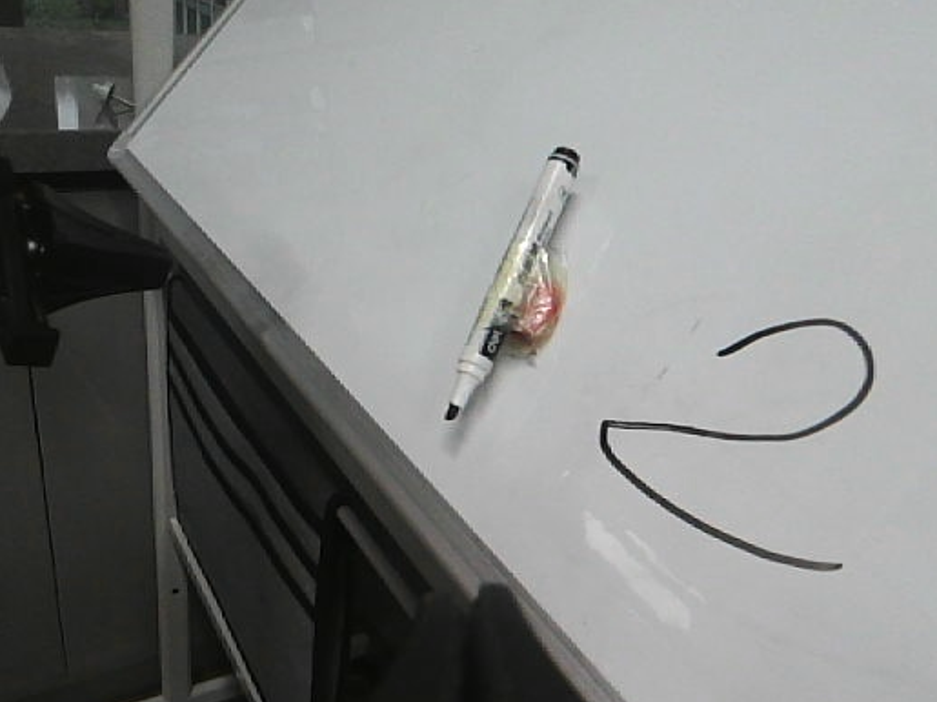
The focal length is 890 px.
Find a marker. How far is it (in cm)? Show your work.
Position in the image: (503, 304)
Edge pixels: (450, 419), (571, 150)
Apparent size = sqrt((571 - 450)^2 + (419 - 150)^2) = 295 px
Physical size: about 13.6 cm
Depth = focal length * physical size / apparent size = 890 * 13.6 / 295 = 41.0 cm
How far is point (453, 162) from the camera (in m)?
0.500
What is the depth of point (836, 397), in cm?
29.9
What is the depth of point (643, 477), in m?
0.331
